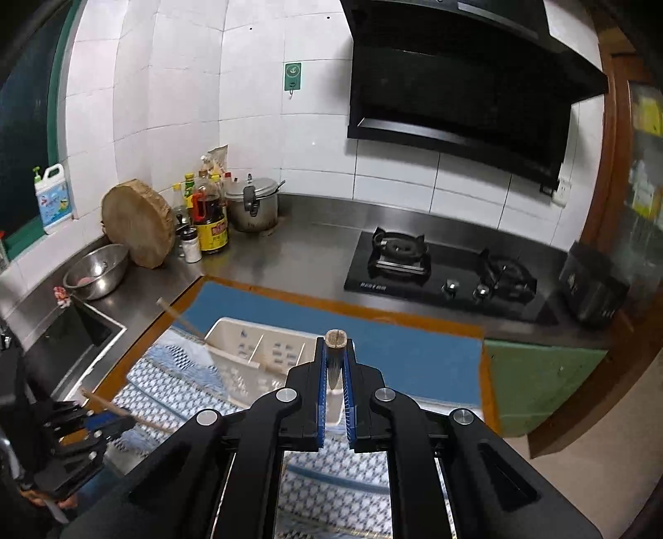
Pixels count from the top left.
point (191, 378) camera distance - 39.9 cm
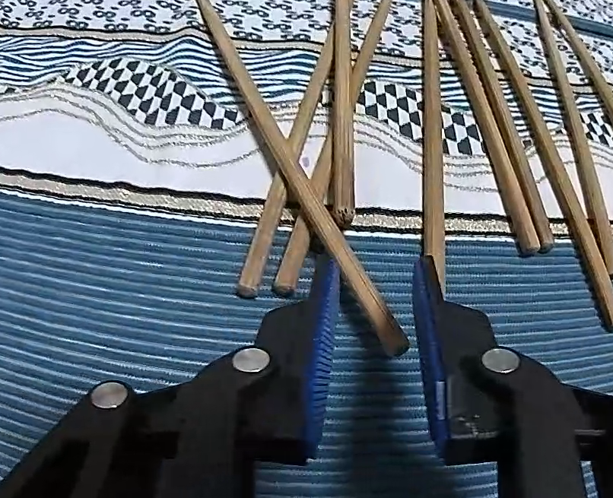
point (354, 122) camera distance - 19.5 cm
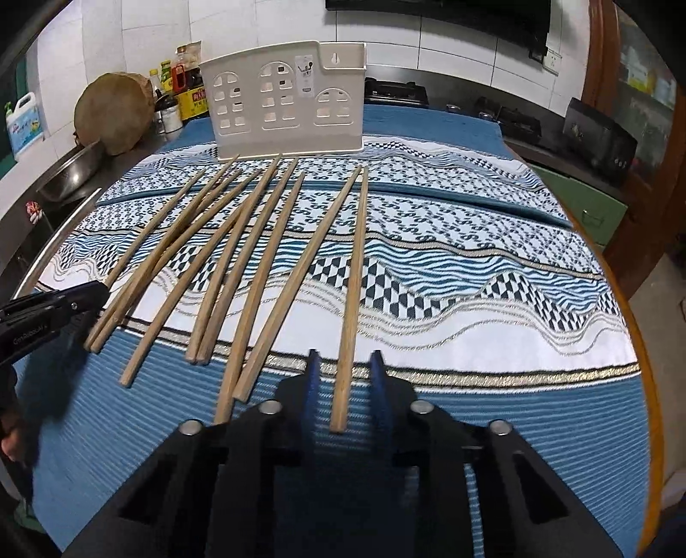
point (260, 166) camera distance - 26.6 cm
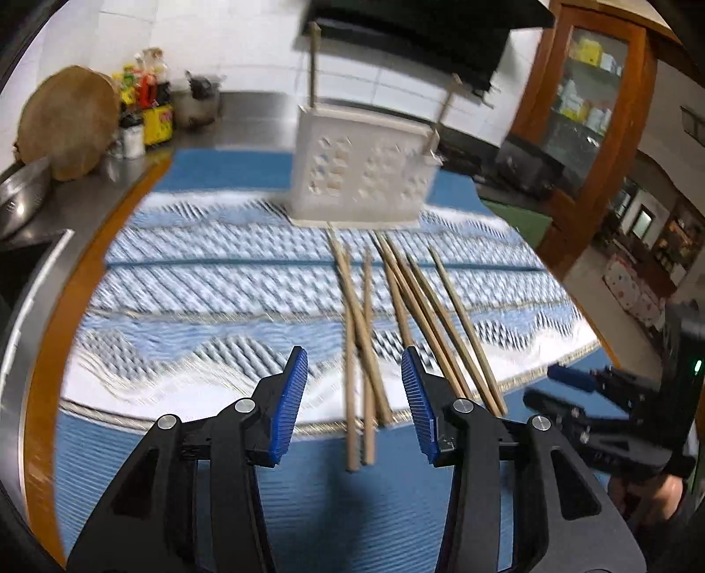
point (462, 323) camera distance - 27.1 cm
